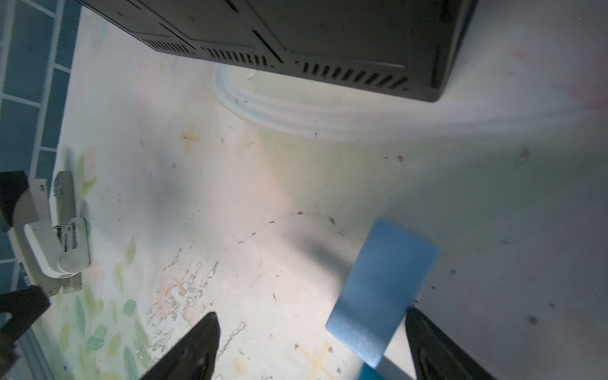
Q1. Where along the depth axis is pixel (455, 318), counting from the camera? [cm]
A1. Roughly 9.7 cm.

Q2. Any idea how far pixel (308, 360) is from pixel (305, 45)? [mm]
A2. I'd say 160 mm.

